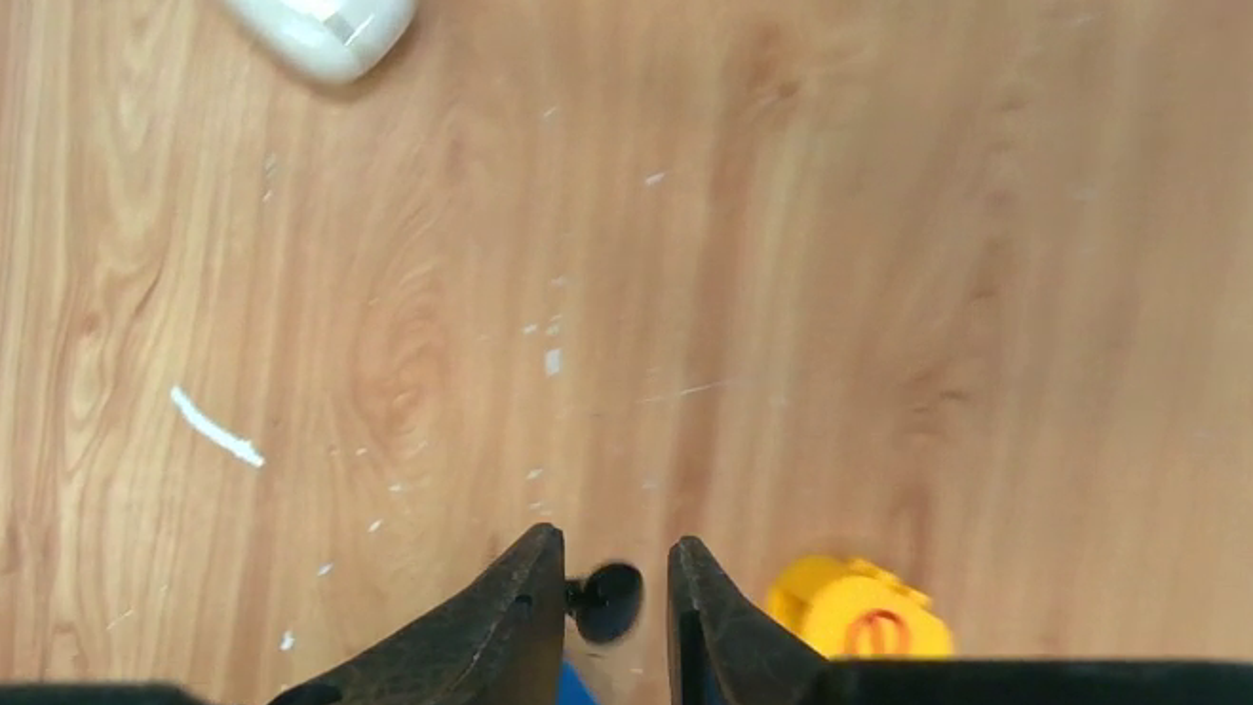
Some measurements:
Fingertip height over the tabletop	13 centimeters
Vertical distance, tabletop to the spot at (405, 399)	0 centimeters
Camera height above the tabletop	28 centimeters
